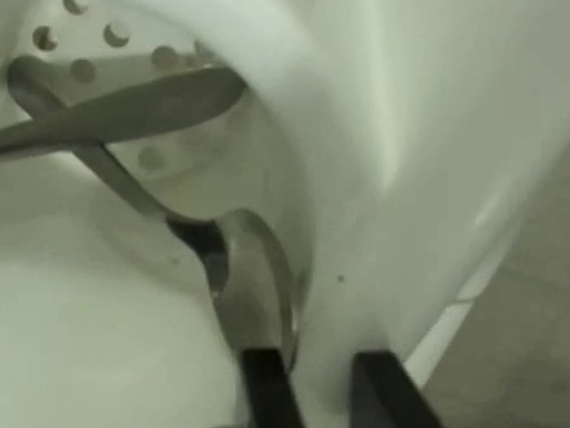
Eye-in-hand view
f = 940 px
Q1. Who's farther from the camera here, pixel (256,337) or pixel (493,237)?
A1. pixel (256,337)

Q2. Please tell me the depth of pixel (160,186) as seen from the camera. Use m. Number only.
A2. 0.265

Q3. How much further from the camera does pixel (151,187) appear to be than pixel (179,0)? Use m. Number only.
A3. 0.111

Q4. Say which is nearer to the lens: pixel (171,338) or pixel (397,281).
A4. pixel (397,281)

Q5. how far apart pixel (171,338) and pixel (397,281)
Use m. Number only.
A5. 0.072

Q6. Could you tell me how far apart pixel (493,237) and pixel (160,186) really are? Use m. Number only.
A6. 0.125

